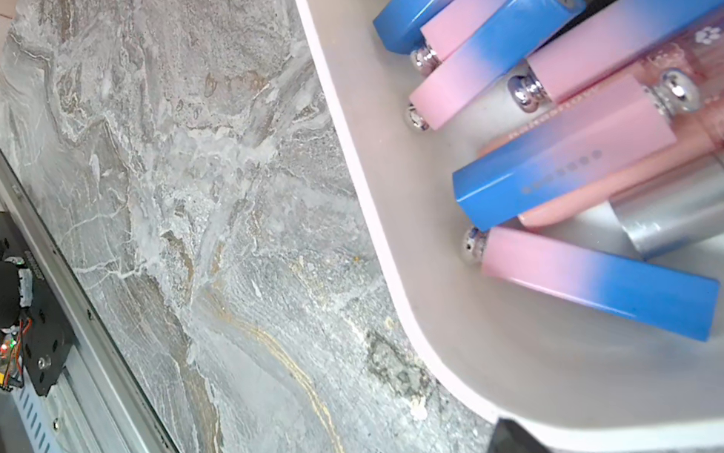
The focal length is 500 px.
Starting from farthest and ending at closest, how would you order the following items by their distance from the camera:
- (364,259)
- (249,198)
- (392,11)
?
1. (249,198)
2. (364,259)
3. (392,11)

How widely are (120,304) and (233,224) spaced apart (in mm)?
141

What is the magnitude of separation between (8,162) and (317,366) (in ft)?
1.542

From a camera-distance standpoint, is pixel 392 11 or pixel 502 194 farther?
pixel 392 11

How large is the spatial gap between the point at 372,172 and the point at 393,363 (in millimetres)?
104

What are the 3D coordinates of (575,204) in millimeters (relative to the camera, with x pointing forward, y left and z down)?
(213, -78, -9)

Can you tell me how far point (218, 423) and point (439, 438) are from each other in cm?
14.7

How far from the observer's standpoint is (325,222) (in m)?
0.288

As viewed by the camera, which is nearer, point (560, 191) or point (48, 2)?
point (560, 191)

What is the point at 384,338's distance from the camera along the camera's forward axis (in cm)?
26.8

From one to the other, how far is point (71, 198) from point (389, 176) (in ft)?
1.189

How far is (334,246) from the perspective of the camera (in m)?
0.285

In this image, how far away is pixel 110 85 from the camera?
1.333 ft

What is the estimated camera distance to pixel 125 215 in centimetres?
38.5

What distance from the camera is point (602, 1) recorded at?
0.685 ft

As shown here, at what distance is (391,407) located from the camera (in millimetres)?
266

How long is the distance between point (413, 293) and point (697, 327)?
90 millimetres

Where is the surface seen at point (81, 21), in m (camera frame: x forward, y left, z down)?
(0.441, 0.283, -0.193)

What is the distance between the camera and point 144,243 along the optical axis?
37.0 centimetres

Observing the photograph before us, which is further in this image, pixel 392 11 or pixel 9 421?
pixel 9 421

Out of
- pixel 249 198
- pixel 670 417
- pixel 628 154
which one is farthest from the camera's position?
pixel 249 198

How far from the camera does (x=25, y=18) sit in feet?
1.677

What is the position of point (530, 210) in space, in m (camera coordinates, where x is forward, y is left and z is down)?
(0.216, -0.063, -0.007)
